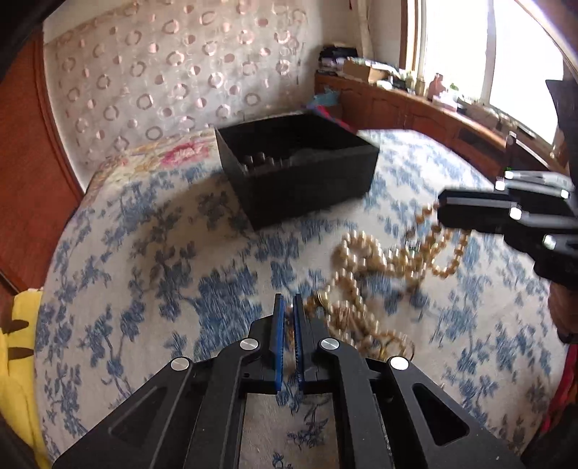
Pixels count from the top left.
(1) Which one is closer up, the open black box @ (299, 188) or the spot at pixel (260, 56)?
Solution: open black box @ (299, 188)
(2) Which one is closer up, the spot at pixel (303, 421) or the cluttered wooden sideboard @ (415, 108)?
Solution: spot at pixel (303, 421)
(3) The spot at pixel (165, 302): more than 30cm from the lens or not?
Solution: No.
